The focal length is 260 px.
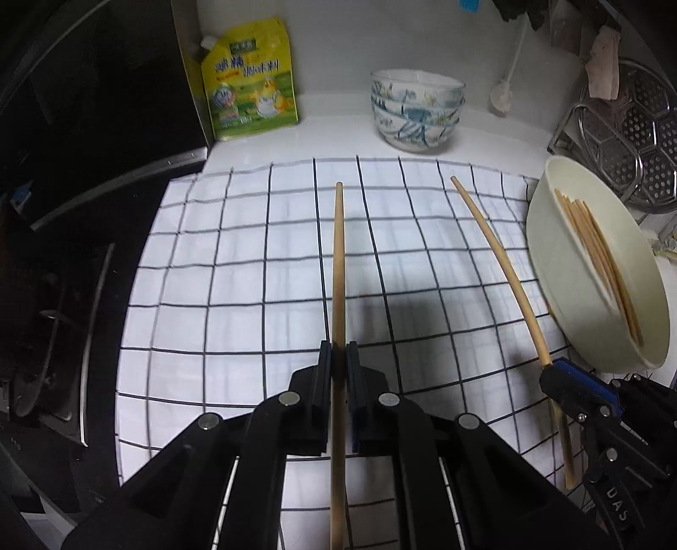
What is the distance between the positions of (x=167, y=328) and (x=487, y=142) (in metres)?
0.520

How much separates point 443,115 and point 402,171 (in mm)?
88

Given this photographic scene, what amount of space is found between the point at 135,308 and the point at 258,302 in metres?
0.119

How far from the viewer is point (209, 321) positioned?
18.6 centimetres

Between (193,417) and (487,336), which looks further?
(487,336)

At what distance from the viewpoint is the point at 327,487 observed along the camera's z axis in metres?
0.134

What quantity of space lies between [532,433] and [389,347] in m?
0.155

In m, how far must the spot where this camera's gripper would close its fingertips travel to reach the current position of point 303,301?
0.076

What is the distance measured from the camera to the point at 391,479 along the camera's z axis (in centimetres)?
13.7

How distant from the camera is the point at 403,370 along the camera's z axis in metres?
0.175

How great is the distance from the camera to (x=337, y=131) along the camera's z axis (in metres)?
0.323

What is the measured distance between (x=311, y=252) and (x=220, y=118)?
0.266m

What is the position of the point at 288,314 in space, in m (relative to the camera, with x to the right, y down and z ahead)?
(-0.037, 0.023, 0.193)

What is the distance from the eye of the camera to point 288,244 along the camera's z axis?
222mm

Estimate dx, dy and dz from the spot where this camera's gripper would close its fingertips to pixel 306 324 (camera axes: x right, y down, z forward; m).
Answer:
(-0.023, -0.004, 0.060)

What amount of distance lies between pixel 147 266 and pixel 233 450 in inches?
8.29

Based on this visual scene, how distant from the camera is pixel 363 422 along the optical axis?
72 mm

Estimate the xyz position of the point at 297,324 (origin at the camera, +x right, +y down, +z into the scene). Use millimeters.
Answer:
(-30, 30, 190)

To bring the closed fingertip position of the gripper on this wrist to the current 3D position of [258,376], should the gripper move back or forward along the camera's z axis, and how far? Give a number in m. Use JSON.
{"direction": "forward", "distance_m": 0.039}

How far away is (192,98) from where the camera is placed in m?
0.223

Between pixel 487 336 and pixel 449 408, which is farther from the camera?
pixel 487 336

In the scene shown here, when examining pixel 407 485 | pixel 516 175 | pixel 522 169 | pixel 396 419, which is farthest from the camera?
pixel 522 169

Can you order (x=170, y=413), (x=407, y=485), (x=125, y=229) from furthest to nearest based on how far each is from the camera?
(x=125, y=229) → (x=170, y=413) → (x=407, y=485)

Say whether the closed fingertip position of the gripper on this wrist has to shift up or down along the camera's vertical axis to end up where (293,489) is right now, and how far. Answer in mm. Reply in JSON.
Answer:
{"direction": "down", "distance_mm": 104}

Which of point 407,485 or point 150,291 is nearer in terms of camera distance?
point 407,485

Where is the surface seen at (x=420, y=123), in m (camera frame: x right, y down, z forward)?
(0.093, -0.181, 0.242)

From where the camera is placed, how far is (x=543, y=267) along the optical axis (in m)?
0.195
